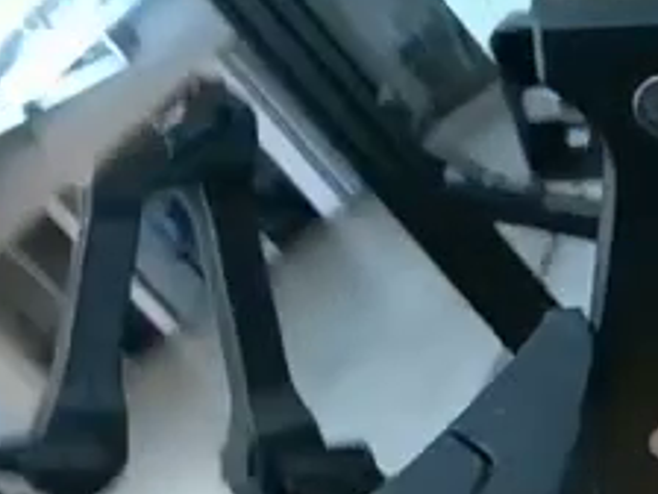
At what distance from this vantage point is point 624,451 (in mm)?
91

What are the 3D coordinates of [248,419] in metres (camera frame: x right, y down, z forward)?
(-0.054, 0.125, 0.732)

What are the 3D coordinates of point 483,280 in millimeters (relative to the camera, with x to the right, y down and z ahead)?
(97, 22, 587)

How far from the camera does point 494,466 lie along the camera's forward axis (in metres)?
0.07

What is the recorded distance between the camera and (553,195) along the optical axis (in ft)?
1.75

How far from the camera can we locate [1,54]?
5051 millimetres

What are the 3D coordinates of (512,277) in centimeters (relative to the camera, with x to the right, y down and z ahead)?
(11.5, 2.0, 58.4)

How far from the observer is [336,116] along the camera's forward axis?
0.57m

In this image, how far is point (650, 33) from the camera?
0.250 ft

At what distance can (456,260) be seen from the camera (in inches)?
23.09

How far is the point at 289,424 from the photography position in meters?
0.74

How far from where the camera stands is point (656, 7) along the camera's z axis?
7.6 centimetres
